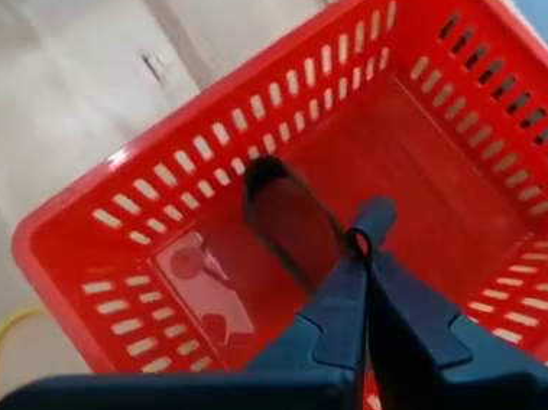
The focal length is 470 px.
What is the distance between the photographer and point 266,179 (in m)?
0.17

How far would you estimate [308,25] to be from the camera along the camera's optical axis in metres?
0.13

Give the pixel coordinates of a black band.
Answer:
(289, 224)

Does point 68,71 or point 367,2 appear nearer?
point 367,2

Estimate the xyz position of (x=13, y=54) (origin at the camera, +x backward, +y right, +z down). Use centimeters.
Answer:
(-19.8, -10.4, -6.1)

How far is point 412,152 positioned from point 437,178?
1.4 centimetres

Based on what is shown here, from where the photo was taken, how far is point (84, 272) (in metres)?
0.14

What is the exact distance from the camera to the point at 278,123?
161mm

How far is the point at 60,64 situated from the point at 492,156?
6.86 inches

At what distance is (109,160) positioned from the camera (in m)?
0.13

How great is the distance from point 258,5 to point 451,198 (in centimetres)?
11.4

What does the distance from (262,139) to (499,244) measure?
0.10 metres

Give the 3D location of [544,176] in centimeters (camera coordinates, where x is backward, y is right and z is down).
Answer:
(-15.3, 9.4, -1.0)

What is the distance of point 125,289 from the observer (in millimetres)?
151

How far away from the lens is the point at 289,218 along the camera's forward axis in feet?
0.56

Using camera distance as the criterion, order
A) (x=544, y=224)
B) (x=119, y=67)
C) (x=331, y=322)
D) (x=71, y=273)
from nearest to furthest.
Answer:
(x=331, y=322) < (x=71, y=273) < (x=544, y=224) < (x=119, y=67)

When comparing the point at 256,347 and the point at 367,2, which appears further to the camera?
the point at 256,347

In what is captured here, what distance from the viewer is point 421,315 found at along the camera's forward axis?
7.2 centimetres
